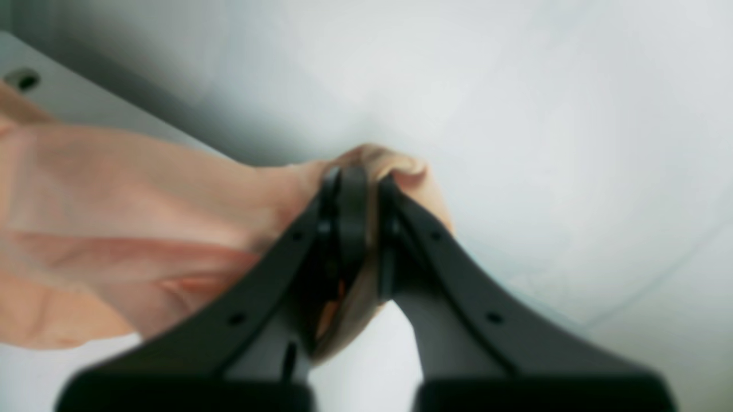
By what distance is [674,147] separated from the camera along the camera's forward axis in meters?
0.44

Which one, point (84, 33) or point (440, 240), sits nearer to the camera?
point (440, 240)

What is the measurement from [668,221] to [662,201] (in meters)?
0.04

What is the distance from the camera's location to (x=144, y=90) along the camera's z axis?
674 mm

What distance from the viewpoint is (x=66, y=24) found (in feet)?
2.08

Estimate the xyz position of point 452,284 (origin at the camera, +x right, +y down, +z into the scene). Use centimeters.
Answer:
(1.8, 1.7, 6.7)

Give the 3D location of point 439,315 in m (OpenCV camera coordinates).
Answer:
(0.016, 0.024, 0.071)

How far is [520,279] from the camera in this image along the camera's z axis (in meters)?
0.67

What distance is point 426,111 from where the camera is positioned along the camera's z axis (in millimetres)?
514

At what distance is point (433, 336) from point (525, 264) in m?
0.65

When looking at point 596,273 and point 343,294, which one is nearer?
point 343,294

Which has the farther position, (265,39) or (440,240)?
(265,39)

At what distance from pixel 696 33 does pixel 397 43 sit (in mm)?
365

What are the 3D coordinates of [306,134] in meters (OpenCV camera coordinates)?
(-0.119, -0.141, 0.613)

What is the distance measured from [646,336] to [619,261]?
0.24 meters

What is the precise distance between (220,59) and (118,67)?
0.27 metres

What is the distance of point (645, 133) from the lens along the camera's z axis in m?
0.44

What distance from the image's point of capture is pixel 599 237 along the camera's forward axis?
22.03 inches

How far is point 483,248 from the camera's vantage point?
0.65 metres

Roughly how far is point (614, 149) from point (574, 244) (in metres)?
0.20

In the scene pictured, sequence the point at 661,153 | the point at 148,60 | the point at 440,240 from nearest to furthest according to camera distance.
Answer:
the point at 440,240 < the point at 661,153 < the point at 148,60

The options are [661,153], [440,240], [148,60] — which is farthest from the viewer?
[148,60]

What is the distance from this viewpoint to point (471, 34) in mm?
435
